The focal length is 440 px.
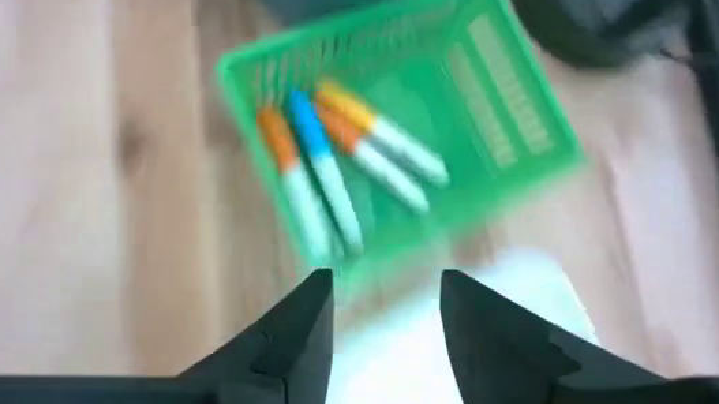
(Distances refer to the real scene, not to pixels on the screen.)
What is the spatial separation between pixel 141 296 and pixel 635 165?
31.5cm

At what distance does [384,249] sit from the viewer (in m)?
0.227

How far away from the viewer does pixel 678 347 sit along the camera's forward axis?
0.945ft

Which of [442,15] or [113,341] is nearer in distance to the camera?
[113,341]

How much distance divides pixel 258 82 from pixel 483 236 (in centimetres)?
15.4

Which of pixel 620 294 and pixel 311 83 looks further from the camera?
pixel 620 294

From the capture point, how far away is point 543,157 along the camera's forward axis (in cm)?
24.1

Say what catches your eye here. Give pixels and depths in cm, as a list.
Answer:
- basket (424, 111): 26.7 cm

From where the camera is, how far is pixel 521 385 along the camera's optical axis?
6.7 centimetres

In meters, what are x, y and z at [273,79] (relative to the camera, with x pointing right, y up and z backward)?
(-0.044, 0.062, -0.223)

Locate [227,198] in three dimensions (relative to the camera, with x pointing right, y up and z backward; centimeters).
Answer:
(-6.9, 0.2, -22.8)

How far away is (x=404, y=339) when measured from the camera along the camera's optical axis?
0.239 m

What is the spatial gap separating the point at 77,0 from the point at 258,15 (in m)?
0.093

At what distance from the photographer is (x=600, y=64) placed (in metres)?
0.306

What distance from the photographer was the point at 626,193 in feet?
0.980

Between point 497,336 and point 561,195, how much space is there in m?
0.237

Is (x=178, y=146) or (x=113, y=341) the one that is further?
(x=178, y=146)

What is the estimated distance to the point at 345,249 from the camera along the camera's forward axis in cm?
23.3
